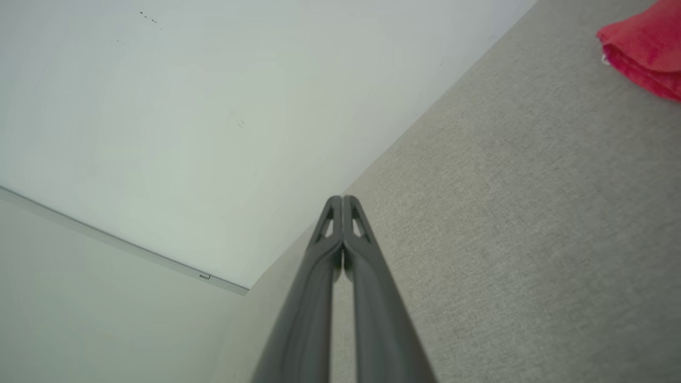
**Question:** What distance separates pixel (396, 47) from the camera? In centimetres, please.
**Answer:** Roughly 51.8 cm

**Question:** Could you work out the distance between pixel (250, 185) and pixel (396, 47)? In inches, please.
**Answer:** Roughly 20.0 in

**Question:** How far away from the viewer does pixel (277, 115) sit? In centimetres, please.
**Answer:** Roughly 61.2 cm

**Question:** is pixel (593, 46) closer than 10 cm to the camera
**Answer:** No

